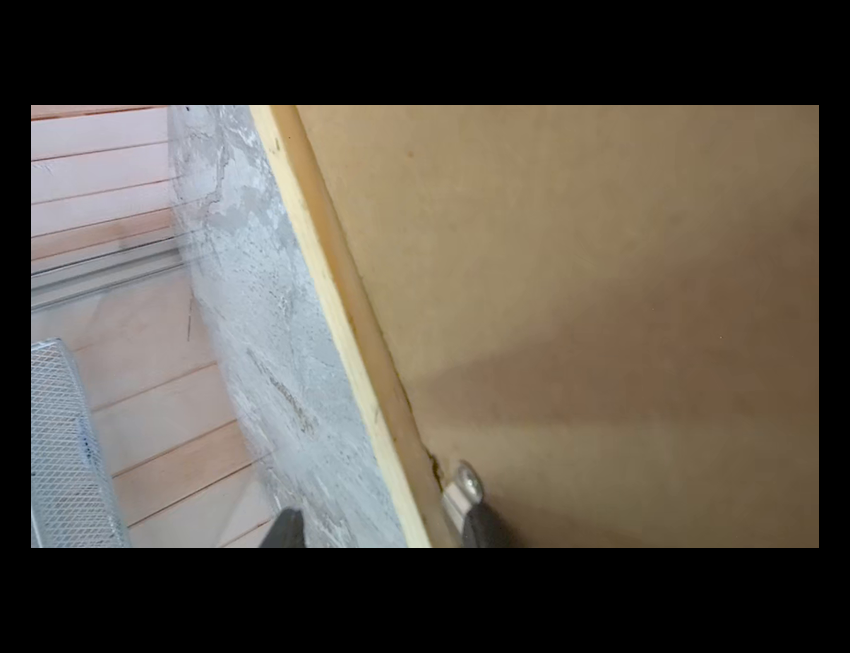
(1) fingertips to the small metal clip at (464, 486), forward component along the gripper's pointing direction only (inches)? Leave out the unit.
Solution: 0.3
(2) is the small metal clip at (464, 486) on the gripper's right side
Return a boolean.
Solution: true
